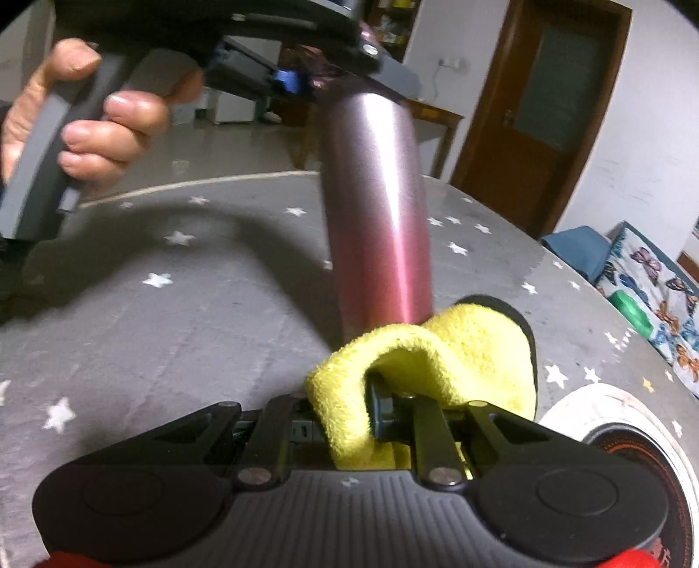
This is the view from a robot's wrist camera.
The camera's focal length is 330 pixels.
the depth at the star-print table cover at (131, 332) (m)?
0.171
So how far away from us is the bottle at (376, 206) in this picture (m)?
0.158
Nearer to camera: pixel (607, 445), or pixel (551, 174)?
pixel (607, 445)
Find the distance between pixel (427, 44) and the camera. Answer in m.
1.882
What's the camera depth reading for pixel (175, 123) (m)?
3.012
